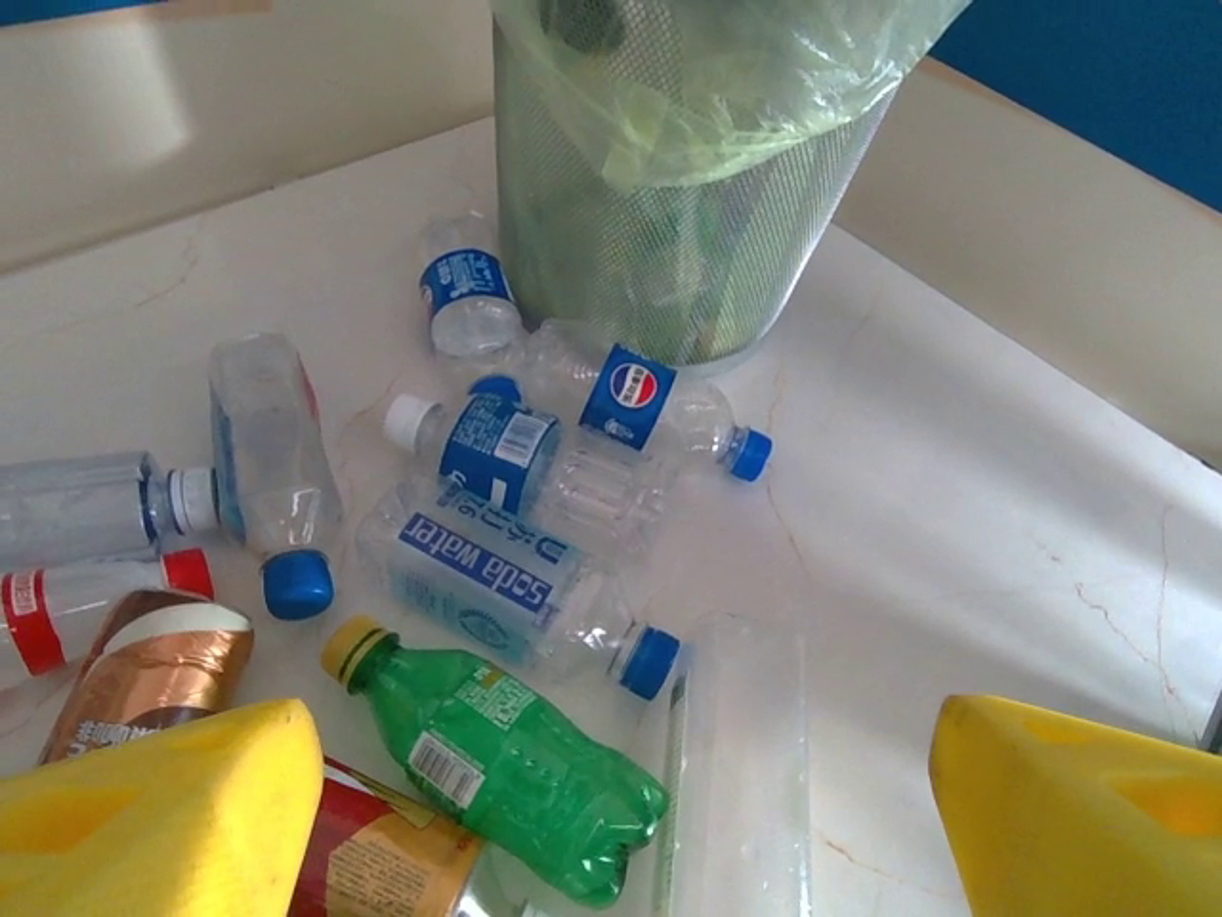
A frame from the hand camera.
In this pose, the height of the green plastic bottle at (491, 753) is 60 millimetres.
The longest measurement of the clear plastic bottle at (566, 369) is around 160 millimetres.
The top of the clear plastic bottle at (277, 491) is 51 millimetres above the floor.
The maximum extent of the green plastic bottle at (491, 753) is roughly 156 millimetres.
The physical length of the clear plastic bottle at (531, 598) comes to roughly 161 millimetres.
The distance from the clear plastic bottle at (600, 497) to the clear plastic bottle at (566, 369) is 97 millimetres.
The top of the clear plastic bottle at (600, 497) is 62 millimetres above the floor.
